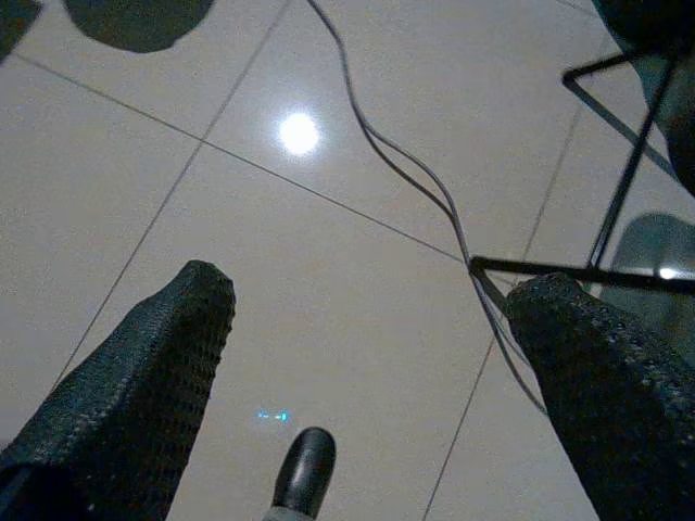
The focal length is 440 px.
Question: depth from camera for the spot at 462,248
A rough figure will do. Answer in a sentence.
Answer: The distance between the lens and the spot at 462,248 is 74cm.

Question: Between the spot at 326,148 and the spot at 202,406, which is further from where the shot was taken? Answer in a sentence.
Answer: Of the spot at 202,406 and the spot at 326,148, the one farther from the camera is the spot at 326,148.

Question: Please report the distance between the lens and the spot at 204,25. A rough figure will do. Answer in a sentence.
Answer: Looking through the camera, the spot at 204,25 is about 79cm away.

Question: Is it more than 40cm from the camera to the spot at 433,210?
Answer: Yep

Question: The spot at 179,170 — depth? A rough figure will do. Answer in a sentence.
Answer: The spot at 179,170 has a depth from the camera of 72cm.

